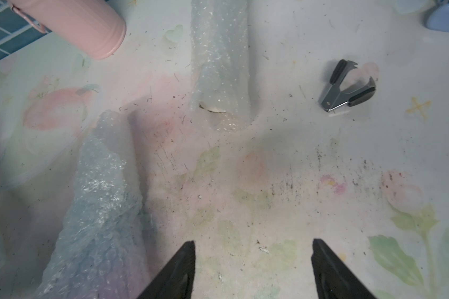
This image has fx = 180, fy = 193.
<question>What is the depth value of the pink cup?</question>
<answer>25.5 cm.</answer>
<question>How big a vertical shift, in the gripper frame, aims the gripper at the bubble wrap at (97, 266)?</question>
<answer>8.1 cm down.</answer>
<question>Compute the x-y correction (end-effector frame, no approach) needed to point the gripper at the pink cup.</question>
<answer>26.4 cm left and 14.2 cm up.</answer>
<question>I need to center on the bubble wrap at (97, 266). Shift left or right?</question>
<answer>Left.</answer>
